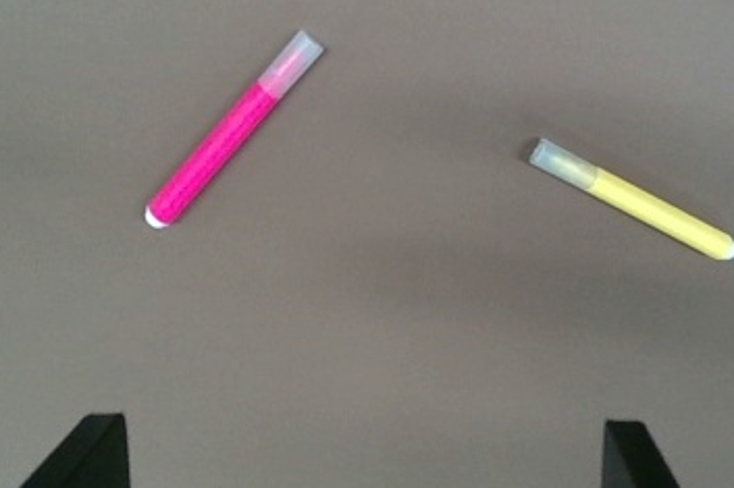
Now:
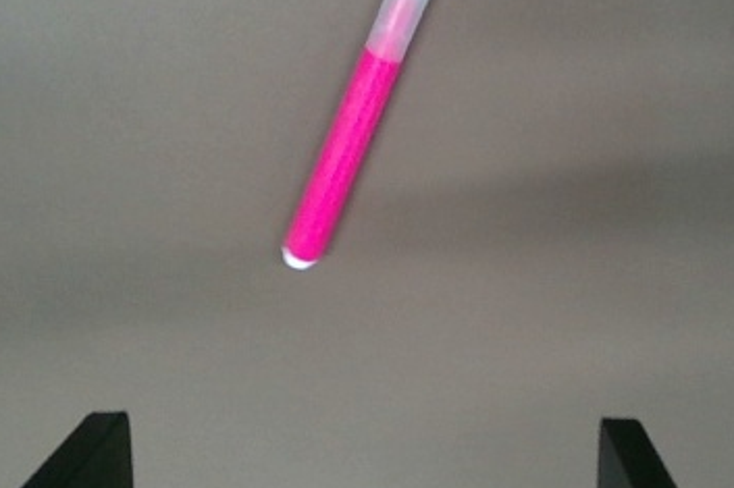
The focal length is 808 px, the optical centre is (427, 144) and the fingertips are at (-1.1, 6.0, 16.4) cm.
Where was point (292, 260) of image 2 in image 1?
[150, 218]
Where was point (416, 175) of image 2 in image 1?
[264, 185]
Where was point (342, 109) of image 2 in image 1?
[226, 119]
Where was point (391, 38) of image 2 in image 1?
[278, 80]
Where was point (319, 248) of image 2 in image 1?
[174, 215]
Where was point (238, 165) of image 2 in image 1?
[133, 133]
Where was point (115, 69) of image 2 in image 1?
[62, 30]
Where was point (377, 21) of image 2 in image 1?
[271, 65]
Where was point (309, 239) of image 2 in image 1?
[169, 207]
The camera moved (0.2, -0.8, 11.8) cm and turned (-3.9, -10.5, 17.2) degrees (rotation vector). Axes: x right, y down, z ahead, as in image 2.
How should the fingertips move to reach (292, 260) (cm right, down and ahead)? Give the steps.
In image 1: (150, 218)
Lens distortion: small
Without the rotation = (150, 218) rotated by (3.9, 10.5, -17.2) degrees = (331, 215)
Disparity in y = 215 − 260 = -45 px
Pixels from centre = 215 − 144 = 71 px
Depth = (focal length × move down − pixels from centre × move ahead) ÷ disparity = (808 × (-0.8) − 71 × 11.8) ÷ (-45) = (-646.4 − 837.8) ÷ (-45) = -1484.2 ÷ (-45) = 33.0 cm
Right of the camera = (x − centre x) × depth ÷ focal length = (292 − 427) × 33.0 ÷ 808 = -5.5 cm
Down from the camera = (y − centre y) × depth ÷ focal length = (260 − 144) × 33.0 ÷ 808 = 4.7 cm
From the fingertips = (right, down, depth) − fingertips = (-5.5, 4.7, 33.0) − (-1.1, 6.0, 16.4) = (-4.4, -1.3, 16.6) cm
Between the fingers? no
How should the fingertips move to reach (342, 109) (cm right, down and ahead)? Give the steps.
In image 1: (226, 119)
Lens distortion: small
Without the rotation = (226, 119) rotated by (3.9, 10.5, -17.2) degrees = (369, 103)
Disparity in x = 369 − 342 = 27 px
Pixels from centre = 369 − 427 = -58 px
Depth = (focal length × move right − pixels from centre × move ahead) ÷ disparity = (808 × 0.2 − (-58) × 11.8) ÷ 27 = (161.6 − (-684.4)) ÷ 27 = 846 ÷ 27 = 31.3 cm
Right of the camera = (x − centre x) × depth ÷ focal length = (342 − 427) × 31.3 ÷ 808 = -3.3 cm
Down from the camera = (y − centre y) × depth ÷ focal length = (109 − 144) × 31.3 ÷ 808 = -1.4 cm
From the fingertips = (right, down, depth) − fingertips = (-3.3, -1.4, 31.3) − (-1.1, 6.0, 16.4) = (-2.2, -7.4, 14.9) cm
Between the fingers? no
